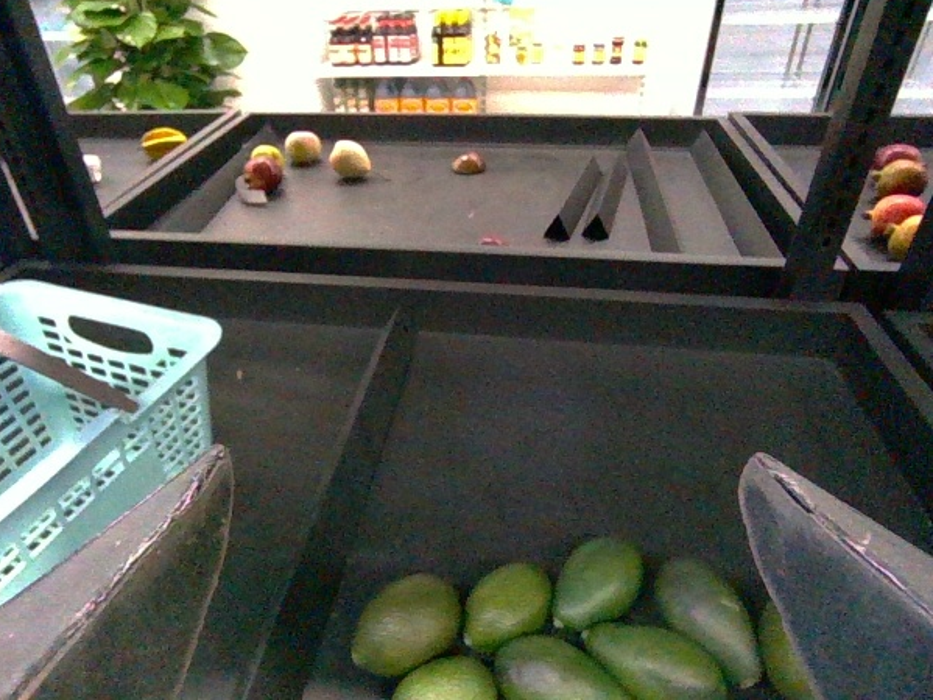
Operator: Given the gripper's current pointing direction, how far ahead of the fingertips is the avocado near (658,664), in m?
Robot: 0.183 m
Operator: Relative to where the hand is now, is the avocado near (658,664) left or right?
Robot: right
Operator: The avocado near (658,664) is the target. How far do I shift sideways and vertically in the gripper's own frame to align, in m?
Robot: right 0.149 m, then down 0.350 m
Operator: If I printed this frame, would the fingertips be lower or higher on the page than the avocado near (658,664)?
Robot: higher
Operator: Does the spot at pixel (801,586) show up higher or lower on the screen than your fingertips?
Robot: lower
